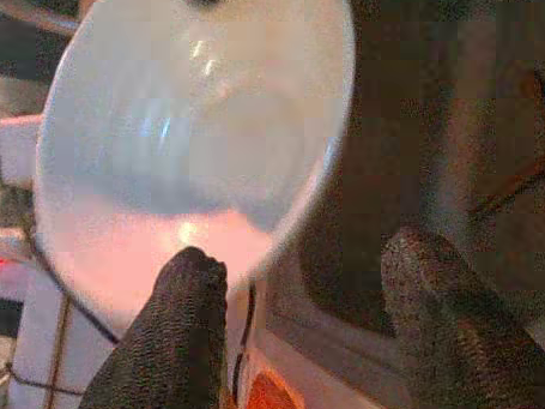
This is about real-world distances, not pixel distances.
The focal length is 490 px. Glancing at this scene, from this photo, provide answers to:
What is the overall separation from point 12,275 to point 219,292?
522mm

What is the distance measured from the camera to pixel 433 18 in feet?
1.75

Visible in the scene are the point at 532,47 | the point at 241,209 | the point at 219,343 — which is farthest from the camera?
the point at 532,47

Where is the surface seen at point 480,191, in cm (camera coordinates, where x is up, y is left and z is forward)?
(1.2, -20.4, 47.6)

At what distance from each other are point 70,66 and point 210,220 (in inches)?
4.03

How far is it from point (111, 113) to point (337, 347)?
7.99 inches

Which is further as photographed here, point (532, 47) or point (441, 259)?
point (532, 47)

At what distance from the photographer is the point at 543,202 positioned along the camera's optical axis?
1.330ft

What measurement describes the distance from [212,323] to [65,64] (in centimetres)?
20.0

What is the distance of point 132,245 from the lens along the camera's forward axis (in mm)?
210

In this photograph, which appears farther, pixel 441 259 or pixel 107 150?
pixel 107 150

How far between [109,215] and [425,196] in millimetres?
366

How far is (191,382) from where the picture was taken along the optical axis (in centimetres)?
6.6

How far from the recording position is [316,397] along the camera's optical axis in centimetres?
33.6

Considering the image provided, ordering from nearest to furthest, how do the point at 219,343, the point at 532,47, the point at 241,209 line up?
1. the point at 219,343
2. the point at 241,209
3. the point at 532,47

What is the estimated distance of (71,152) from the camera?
0.23 m

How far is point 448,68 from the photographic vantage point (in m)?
0.53

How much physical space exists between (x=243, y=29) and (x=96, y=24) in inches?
2.91

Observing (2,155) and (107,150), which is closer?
(107,150)

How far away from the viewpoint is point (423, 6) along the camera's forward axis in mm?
531

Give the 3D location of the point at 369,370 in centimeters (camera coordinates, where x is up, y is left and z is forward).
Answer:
(-9.4, -5.5, 27.1)

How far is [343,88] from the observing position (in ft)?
0.52

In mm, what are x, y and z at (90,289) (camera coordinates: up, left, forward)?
(-33, 69, 183)
